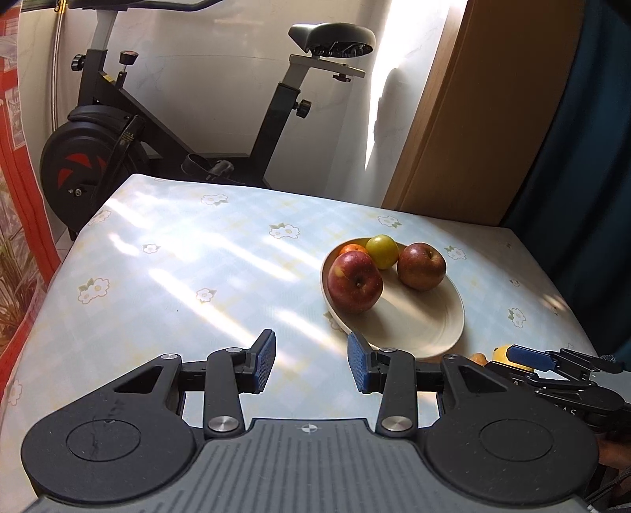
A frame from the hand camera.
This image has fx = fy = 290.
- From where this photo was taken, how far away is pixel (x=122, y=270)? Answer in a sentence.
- The camera is 12.2 in from pixel (x=122, y=270).
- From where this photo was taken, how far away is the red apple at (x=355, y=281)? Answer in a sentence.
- The camera is 11.9 in from the red apple at (x=355, y=281).
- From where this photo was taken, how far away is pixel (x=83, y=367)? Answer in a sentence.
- The camera is 8.4 in from pixel (x=83, y=367).
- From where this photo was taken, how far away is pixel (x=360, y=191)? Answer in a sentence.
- The camera is 32.1 in from pixel (x=360, y=191).
